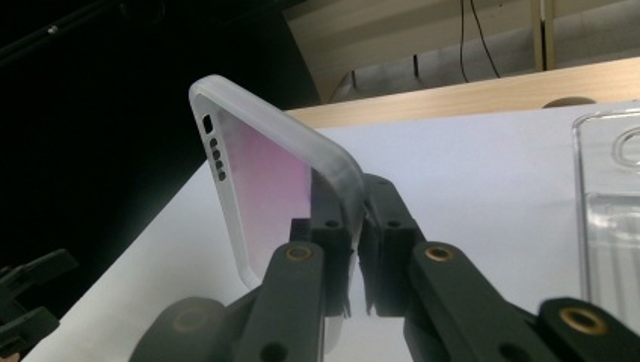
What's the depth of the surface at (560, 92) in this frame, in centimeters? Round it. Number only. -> 36
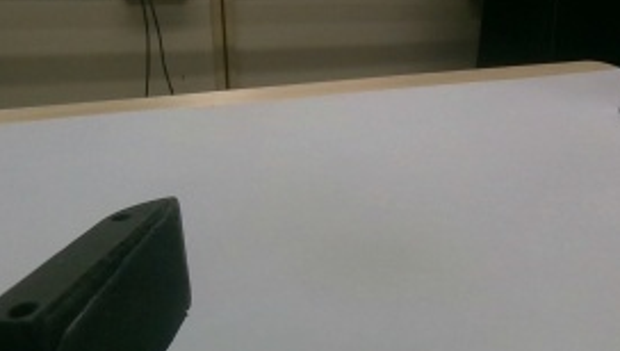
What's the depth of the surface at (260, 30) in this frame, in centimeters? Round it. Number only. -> 156
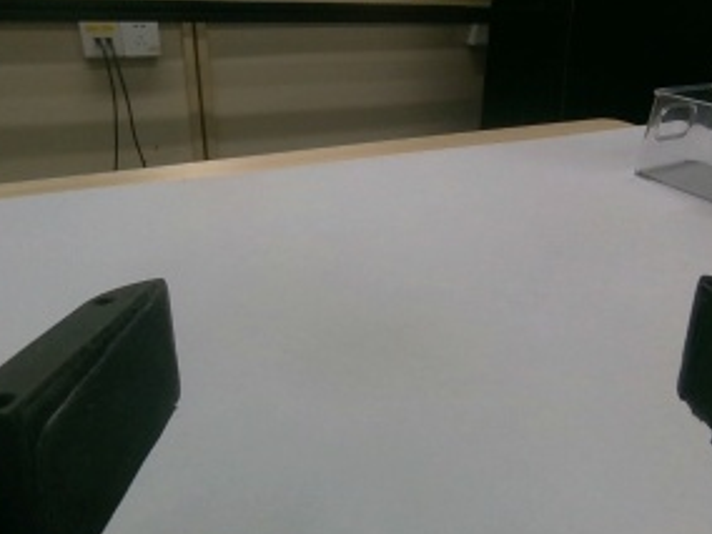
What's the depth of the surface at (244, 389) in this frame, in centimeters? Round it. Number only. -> 23
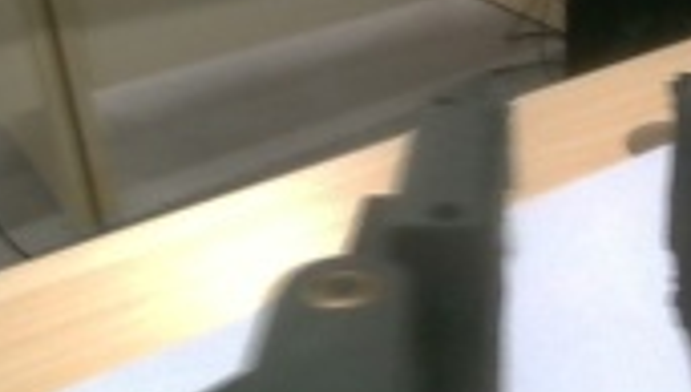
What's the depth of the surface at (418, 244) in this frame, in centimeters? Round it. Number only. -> 8
